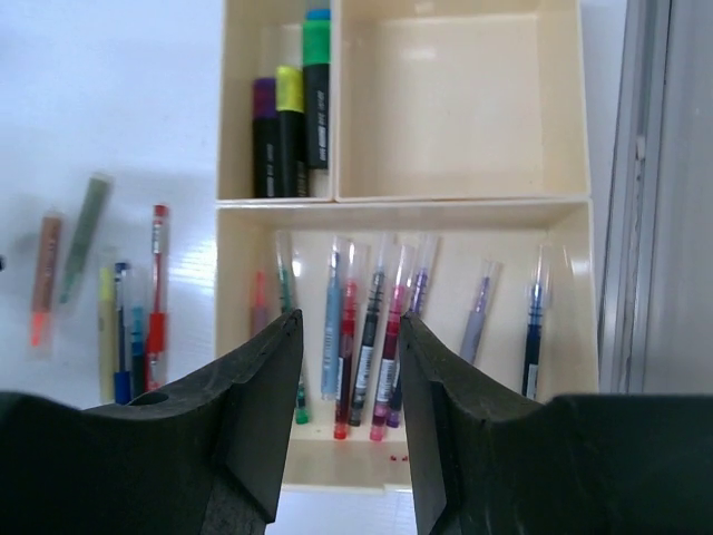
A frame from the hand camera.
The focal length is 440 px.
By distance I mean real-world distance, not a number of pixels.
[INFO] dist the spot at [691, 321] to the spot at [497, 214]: 170 mm
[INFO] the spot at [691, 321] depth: 312 mm
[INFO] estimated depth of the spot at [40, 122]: 358 mm
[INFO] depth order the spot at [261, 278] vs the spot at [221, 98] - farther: the spot at [261, 278]
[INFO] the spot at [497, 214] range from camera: 281 mm
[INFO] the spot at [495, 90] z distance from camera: 329 mm
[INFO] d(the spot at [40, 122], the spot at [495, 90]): 369 mm
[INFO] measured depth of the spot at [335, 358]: 314 mm
